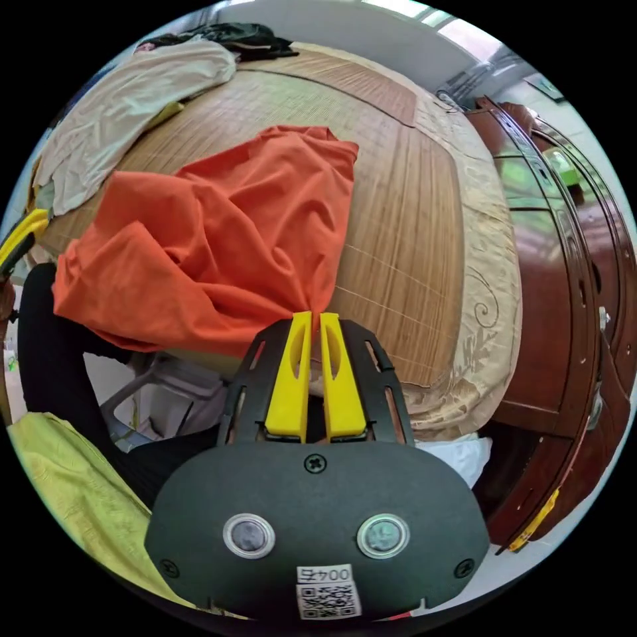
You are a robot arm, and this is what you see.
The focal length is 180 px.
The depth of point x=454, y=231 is 36 cm.
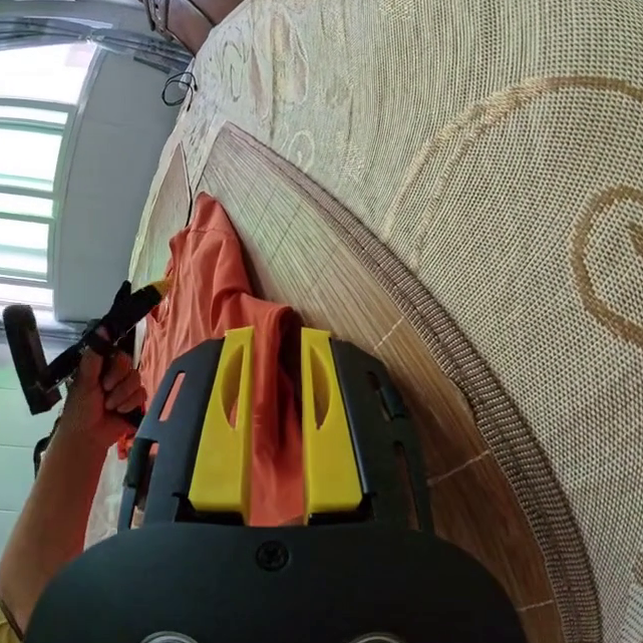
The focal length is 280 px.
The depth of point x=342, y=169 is 18 cm.
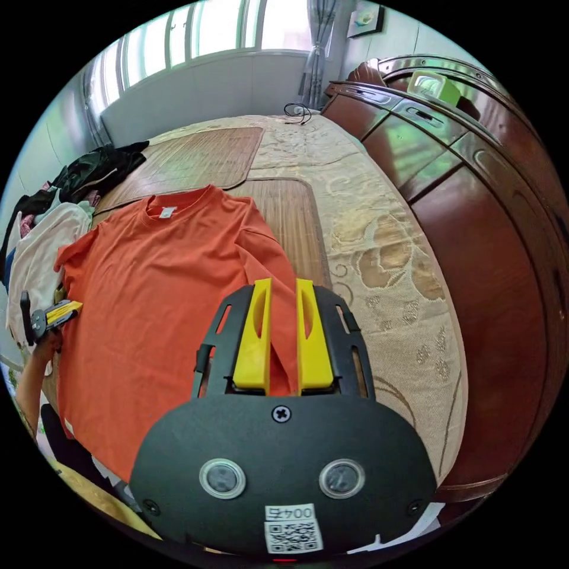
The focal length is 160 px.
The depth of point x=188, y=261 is 29 cm.
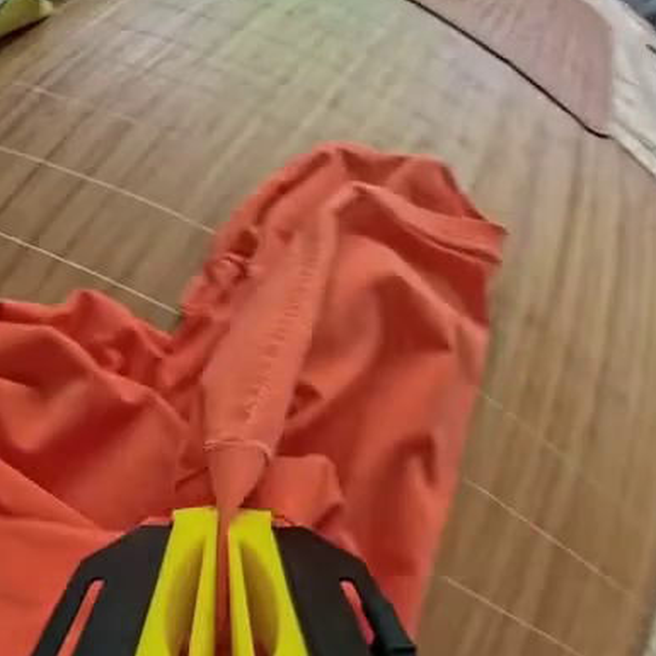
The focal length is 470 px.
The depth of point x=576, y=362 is 44 cm.
